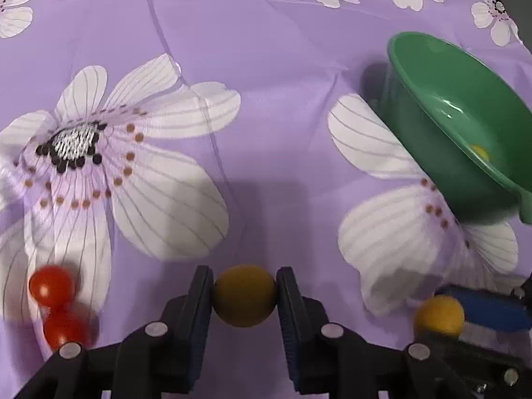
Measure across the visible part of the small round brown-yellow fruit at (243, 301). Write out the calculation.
True size ~ 2.5 cm
Edge pixels: (241, 328), (247, 264)
Size in the image = sqrt((247 - 241)**2 + (328 - 264)**2) = 64 px
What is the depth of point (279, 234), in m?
0.178
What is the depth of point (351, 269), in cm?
17.0
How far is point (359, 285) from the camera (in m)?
0.164
